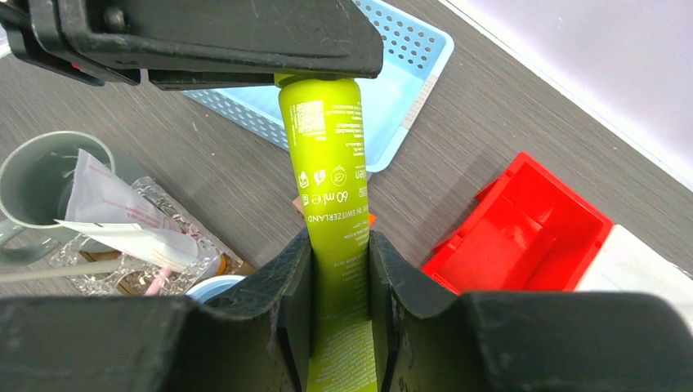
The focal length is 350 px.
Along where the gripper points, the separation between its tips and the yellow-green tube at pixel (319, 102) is 14 mm.
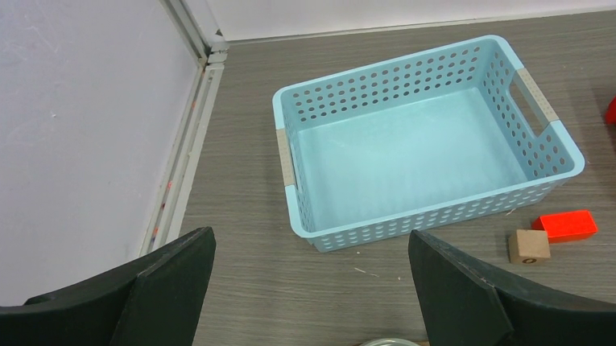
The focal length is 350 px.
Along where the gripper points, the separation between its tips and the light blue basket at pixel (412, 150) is 261 mm.
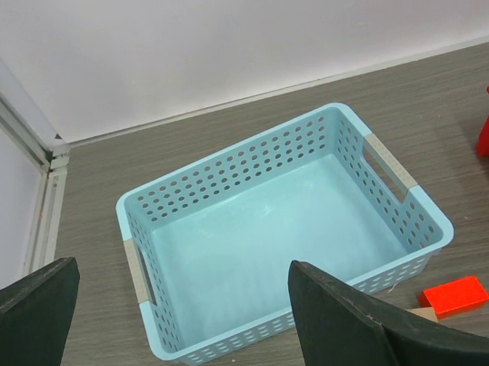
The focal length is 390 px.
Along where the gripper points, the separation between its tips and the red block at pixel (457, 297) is 97 mm.
